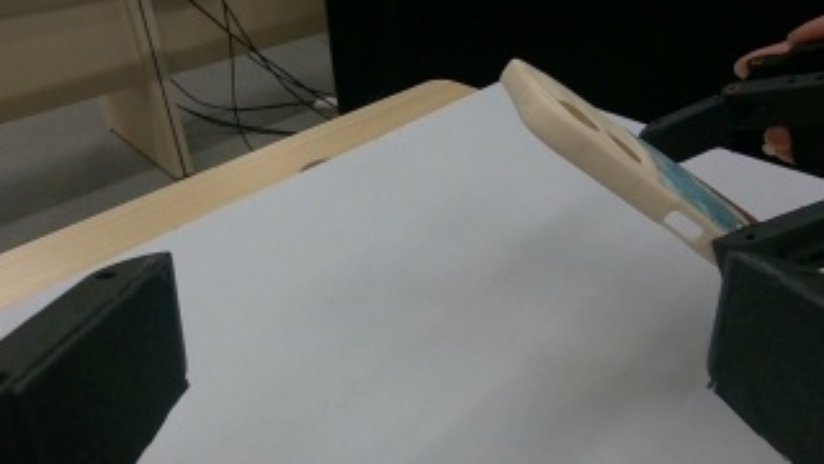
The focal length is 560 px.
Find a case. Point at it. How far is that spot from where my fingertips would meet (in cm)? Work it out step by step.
Where the fingertips would meet: at (448, 269), depth ≈ 11.4 cm
Case: at (614, 155), depth ≈ 18.6 cm
Ahead = object depth − fingertip depth = 18.6 − 11.4 = 7.2 cm
Right of the fingertips ≈ 6.2 cm
Down from the fingertips ≈ -3.3 cm
Total distance = √(ahead² + right² + down²) = √(7.2² + 6.2² + (-3.3)²) = 10.1 cm
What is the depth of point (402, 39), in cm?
143.7
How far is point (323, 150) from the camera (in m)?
0.551
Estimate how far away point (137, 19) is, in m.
1.482
